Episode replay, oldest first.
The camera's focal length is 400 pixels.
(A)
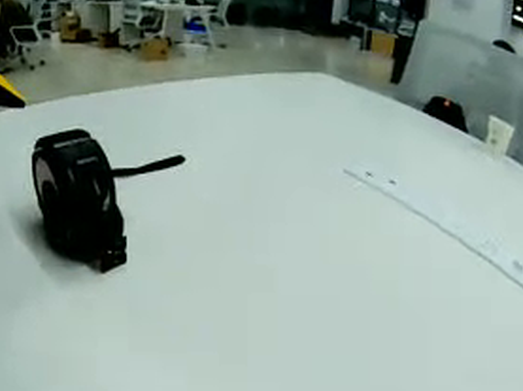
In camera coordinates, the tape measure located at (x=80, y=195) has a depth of 260 mm.
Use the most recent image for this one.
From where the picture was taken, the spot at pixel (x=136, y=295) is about 262 mm away.
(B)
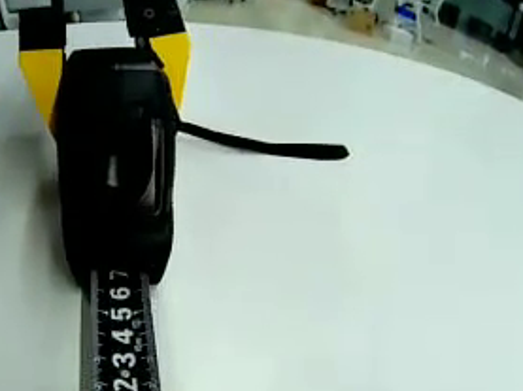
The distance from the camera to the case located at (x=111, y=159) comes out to 134 mm.
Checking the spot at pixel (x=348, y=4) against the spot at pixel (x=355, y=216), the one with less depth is the spot at pixel (x=355, y=216).
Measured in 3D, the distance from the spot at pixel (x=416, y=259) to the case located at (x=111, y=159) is 191 mm.
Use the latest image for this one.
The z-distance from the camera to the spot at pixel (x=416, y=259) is 238 mm.
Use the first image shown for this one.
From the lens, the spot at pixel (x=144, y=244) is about 312 mm away.
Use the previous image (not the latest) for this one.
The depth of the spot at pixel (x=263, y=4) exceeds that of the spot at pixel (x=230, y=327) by 5248 mm.
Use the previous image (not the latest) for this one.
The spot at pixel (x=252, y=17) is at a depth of 5501 mm.
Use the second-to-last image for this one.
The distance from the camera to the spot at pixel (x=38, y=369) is 189 mm.
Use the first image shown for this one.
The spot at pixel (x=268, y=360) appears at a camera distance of 240 mm.
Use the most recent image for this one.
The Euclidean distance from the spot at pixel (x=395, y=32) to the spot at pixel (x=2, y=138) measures 4423 mm.
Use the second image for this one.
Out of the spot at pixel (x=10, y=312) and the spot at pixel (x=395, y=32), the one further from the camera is the spot at pixel (x=395, y=32).
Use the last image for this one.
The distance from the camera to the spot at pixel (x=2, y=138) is 239 mm.
